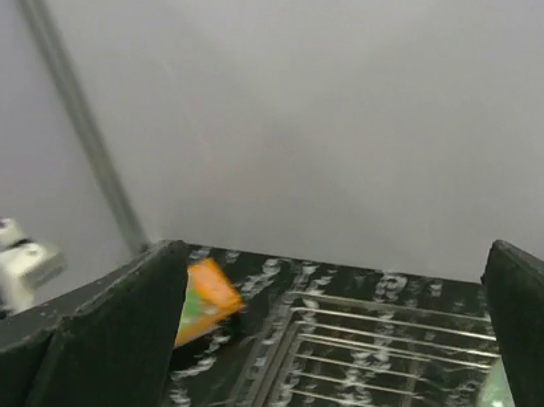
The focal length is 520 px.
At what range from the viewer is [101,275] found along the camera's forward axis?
44.30 inches

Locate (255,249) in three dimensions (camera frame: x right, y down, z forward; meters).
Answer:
(-0.031, 0.093, 1.070)

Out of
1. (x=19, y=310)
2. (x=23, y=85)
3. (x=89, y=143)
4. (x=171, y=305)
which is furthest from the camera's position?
(x=89, y=143)

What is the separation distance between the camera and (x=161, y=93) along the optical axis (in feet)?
2.908

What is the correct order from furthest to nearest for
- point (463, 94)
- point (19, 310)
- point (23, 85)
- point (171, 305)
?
point (23, 85), point (463, 94), point (19, 310), point (171, 305)

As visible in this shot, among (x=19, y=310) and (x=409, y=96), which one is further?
(x=409, y=96)

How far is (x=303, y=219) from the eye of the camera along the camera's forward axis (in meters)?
0.964

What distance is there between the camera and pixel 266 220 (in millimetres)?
1001

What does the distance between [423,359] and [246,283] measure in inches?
13.68

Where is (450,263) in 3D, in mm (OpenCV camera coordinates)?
(319, 107, 902)

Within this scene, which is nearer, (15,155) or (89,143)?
(15,155)

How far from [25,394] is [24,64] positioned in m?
0.923

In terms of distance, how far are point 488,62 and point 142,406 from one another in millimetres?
649

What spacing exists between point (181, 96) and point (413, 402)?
0.598 meters

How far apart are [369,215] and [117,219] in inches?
21.64

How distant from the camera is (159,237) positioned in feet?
3.815

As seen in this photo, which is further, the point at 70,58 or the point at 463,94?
the point at 70,58

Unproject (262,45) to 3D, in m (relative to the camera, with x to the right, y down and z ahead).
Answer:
(-0.013, -0.230, 0.755)

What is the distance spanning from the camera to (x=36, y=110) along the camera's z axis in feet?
3.026

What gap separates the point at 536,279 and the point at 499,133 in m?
0.666

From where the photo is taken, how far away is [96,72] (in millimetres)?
910

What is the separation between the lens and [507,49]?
0.622 m

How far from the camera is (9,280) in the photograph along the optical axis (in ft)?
1.577
